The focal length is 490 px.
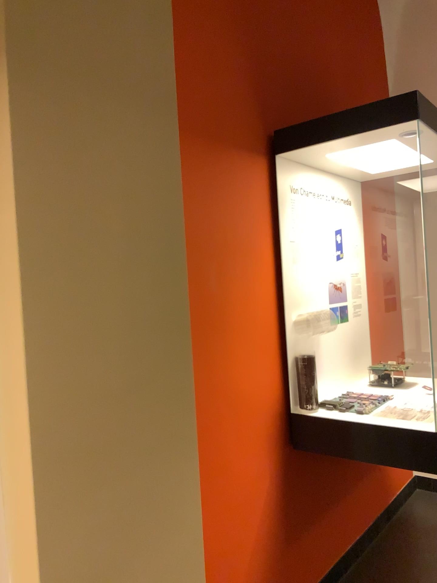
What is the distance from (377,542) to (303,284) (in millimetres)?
1509

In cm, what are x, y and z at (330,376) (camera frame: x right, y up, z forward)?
(55, -44, 237)

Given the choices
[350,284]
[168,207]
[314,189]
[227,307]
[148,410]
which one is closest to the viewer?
[148,410]

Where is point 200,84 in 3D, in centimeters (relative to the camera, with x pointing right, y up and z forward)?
(-6, 71, 173)

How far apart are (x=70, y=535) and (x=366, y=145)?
5.68 feet

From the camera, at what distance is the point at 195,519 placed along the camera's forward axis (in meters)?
1.43

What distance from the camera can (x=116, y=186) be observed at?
1247 millimetres

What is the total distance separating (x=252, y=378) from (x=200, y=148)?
0.88m

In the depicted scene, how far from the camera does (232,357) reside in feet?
5.91

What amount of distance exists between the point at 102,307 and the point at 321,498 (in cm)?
163

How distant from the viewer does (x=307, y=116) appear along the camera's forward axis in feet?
7.79

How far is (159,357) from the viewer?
1.35 m

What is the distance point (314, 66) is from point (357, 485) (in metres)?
2.20

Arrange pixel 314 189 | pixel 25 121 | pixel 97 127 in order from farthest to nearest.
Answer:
pixel 314 189, pixel 97 127, pixel 25 121

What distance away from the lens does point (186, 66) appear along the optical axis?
1.66 metres

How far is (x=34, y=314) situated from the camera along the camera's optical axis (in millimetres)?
1050

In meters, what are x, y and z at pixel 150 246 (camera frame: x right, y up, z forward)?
(-0.18, 0.11, 1.32)

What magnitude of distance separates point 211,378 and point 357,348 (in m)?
1.21

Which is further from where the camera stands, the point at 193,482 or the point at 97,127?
the point at 193,482

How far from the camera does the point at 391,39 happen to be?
3.23m

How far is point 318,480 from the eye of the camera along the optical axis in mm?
2268

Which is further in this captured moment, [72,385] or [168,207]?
[168,207]

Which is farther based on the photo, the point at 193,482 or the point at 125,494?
the point at 193,482
